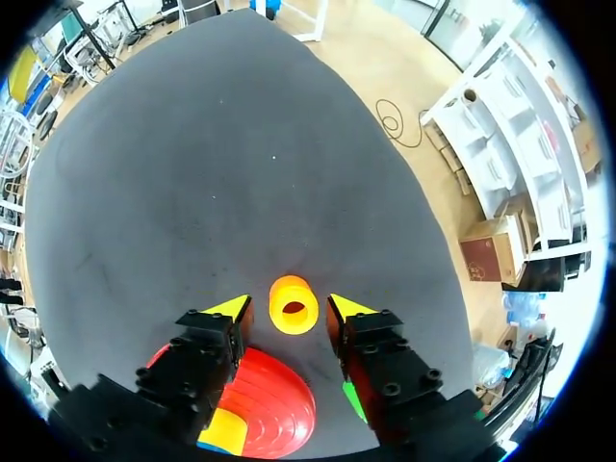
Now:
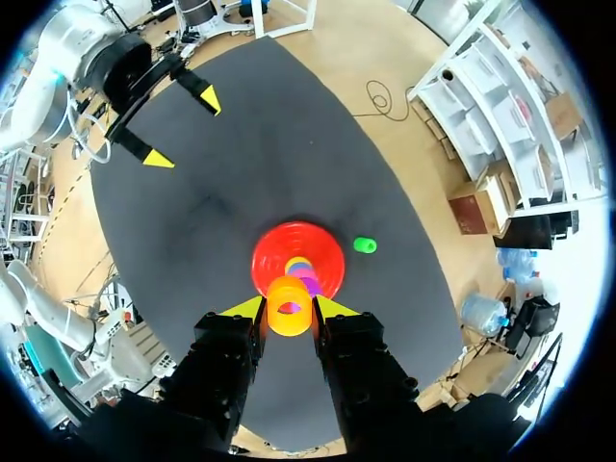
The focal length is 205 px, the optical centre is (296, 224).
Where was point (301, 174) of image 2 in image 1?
[233, 230]
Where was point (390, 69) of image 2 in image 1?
[402, 89]
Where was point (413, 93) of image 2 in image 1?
[427, 117]
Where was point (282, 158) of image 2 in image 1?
[198, 188]
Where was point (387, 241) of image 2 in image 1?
hidden
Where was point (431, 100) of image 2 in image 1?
[448, 125]
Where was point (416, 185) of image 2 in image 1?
hidden
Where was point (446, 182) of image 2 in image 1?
[459, 221]
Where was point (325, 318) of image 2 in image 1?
on the gripper
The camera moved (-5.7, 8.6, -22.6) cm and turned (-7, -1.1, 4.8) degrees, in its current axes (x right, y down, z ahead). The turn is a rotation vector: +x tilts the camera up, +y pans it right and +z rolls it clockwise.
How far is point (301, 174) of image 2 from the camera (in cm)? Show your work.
Match in image 1: (233, 230)
Lens distortion: small
With the camera's turn undone = (233, 230) rotated by (7, 1.1, -4.8) degrees = (237, 210)
Shift in x = 237 − 301 = -64 px
Pixels from centre = 237 − 296 = -59 px
Depth = (focal length × move right − pixels from centre × move ahead) ÷ shift = (205 × (-5.7) − (-59) × (-22.6)) ÷ (-64) = (-1168.5 − 1333.4) ÷ (-64) = -2501.9 ÷ (-64) = 39.1 cm
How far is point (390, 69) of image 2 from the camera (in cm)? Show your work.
Match in image 1: (402, 89)
Lens distortion: too large to triangulate
Depth by eye ≈ 120.3 cm
